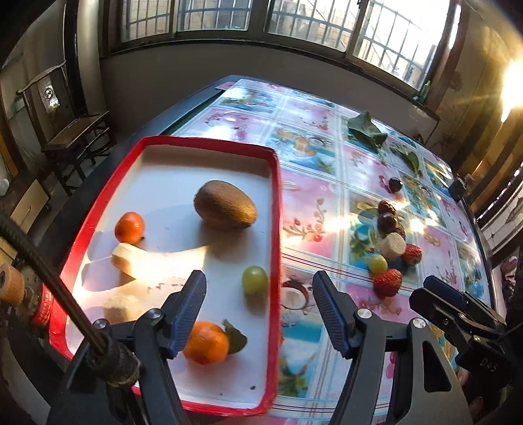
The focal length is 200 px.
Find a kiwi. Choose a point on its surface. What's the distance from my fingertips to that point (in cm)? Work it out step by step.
Where the fingertips would meet: at (259, 273), depth ≈ 13.1 cm
Kiwi: at (222, 205), depth ≈ 17.8 cm
Forward = object depth - fingertip depth = 17.8 - 13.1 = 4.7 cm
Right of the fingertips ≈ -3.3 cm
Down from the fingertips ≈ -4.8 cm
Straight-line distance = √(forward² + right² + down²) = √(4.7² + (-3.3)² + (-4.8)²) = 7.5 cm
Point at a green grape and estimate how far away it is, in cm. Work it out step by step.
Position in the image: (255, 280)
Opposite edges: (241, 281), (267, 277)
Span in the image = √((267 - 241)² + (281 - 277)²) = 26 px
Physical span ≈ 2.1 cm
Distance = focal length × physical span / span in the image = 200 × 2.1 / 26 = 16.2 cm
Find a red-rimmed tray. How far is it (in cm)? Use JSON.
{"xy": [157, 182], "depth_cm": 22.8}
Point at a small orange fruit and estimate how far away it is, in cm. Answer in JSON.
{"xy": [208, 343], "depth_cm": 11.1}
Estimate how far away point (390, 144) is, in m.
0.42
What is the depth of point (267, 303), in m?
0.17
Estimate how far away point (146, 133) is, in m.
0.29
